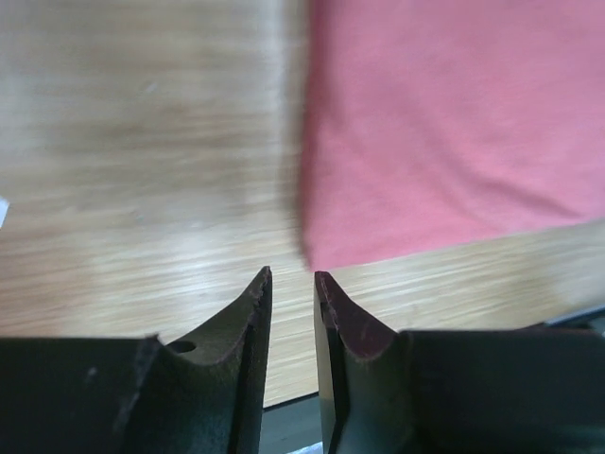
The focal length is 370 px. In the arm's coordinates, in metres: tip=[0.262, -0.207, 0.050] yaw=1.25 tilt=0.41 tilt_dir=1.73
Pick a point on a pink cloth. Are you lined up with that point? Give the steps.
Pink cloth: at (457, 118)
Going straight down, the gripper lands at: (267, 220)
Offset right in the picture ≈ 0.089 m
Offset up in the picture ≈ 0.041 m
Picture right, in the arm's axes = (cos(yaw), sin(yaw)) = (cos(1.25), sin(1.25)) = (0.315, 0.949)
Picture up, in the arm's axes = (-sin(yaw), cos(yaw)) = (-0.949, 0.315)
Move = offset right * picture right + offset up * picture up = 0.089 * (0.315, 0.949) + 0.041 * (-0.949, 0.315) = (-0.011, 0.097) m
Goal = tip + move = (0.262, -0.207) + (-0.011, 0.097) = (0.251, -0.110) m
Distance to move = sqrt((-0.011)^2 + 0.097^2) = 0.098 m
Lined up (within 0.02 m)? 0.098 >= 0.02, so no
